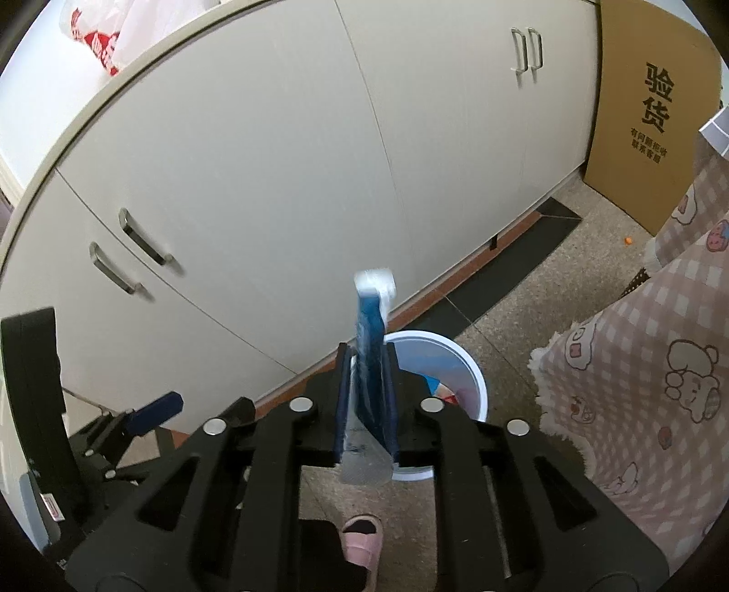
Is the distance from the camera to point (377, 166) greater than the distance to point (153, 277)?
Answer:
Yes.
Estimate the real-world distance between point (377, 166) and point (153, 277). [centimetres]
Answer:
37.2 centimetres.
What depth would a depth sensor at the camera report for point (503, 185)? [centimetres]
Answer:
61.0 centimetres.
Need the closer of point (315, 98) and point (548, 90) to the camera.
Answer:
Point (315, 98).
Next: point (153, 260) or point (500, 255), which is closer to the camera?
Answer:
Point (153, 260).
